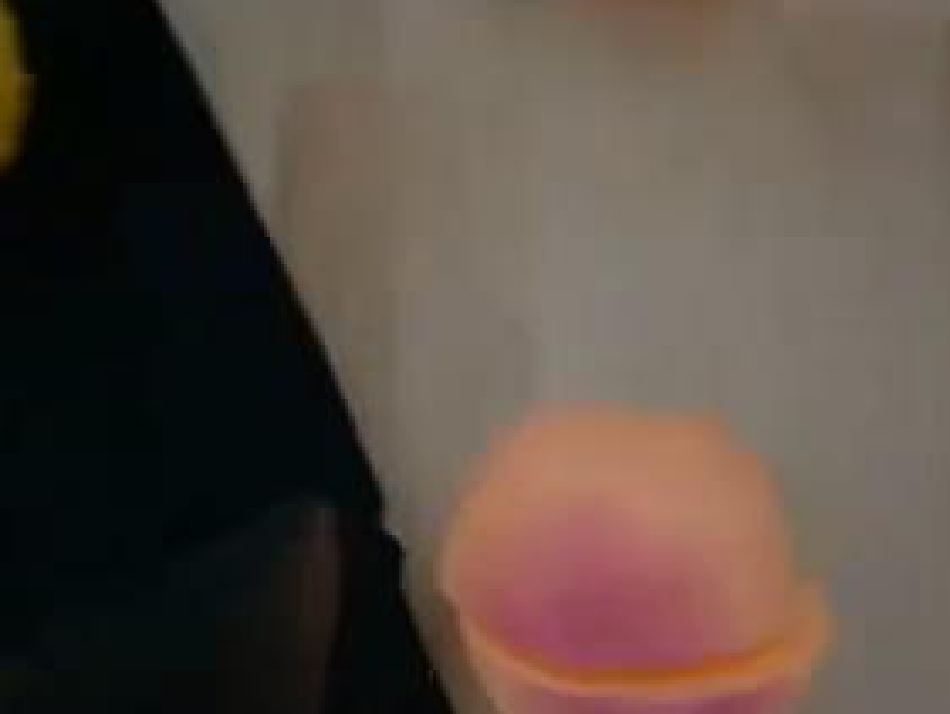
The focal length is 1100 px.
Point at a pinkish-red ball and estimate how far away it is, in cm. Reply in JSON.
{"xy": [633, 590], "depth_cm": 15.1}
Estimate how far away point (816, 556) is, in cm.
19.2
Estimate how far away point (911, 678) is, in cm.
18.9
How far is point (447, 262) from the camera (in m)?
0.199
